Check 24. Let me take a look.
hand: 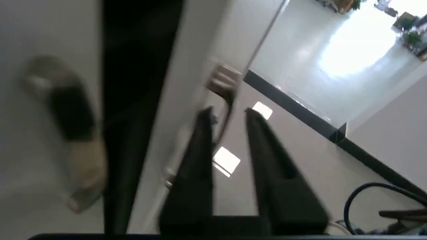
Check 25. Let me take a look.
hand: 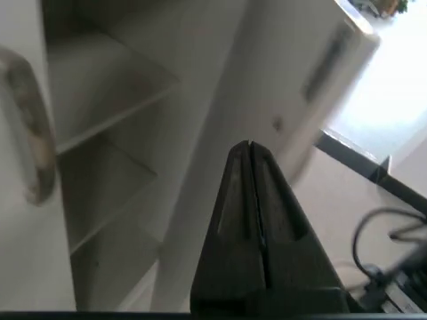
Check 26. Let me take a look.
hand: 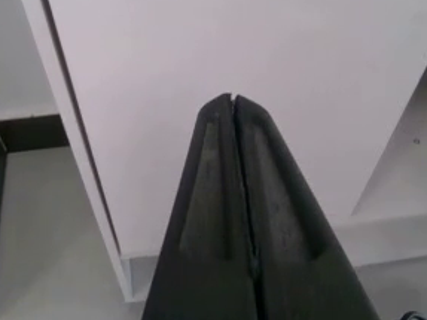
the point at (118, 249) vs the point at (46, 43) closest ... the point at (46, 43)
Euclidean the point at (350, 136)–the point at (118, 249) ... 25.6 cm
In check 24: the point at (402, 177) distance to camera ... 113.1 cm
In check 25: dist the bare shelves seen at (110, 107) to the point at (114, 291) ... 46.7 cm
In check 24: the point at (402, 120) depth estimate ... 104.2 cm
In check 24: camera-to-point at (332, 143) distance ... 127.2 cm
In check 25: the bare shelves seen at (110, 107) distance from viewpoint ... 38.4 cm
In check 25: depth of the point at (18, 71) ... 12.7 cm
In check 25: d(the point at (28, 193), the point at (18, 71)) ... 7.4 cm
